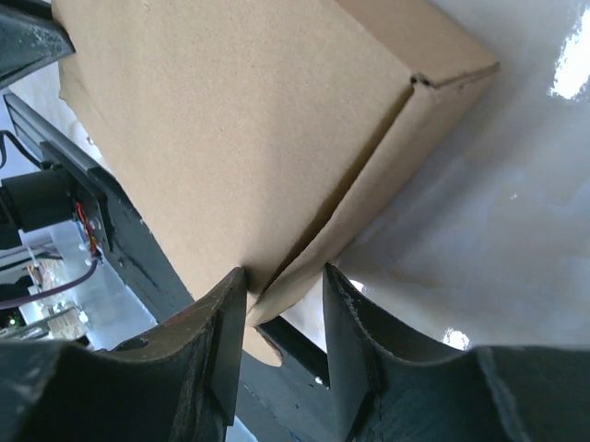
Does the hand's line of travel pass the cardboard box at pixel x=259, y=126 at a distance of 1 inch or less? -> no
Find the distance between the cardboard box at pixel x=259, y=126 and the camera. Roughly is fine. -> 4 inches or so.
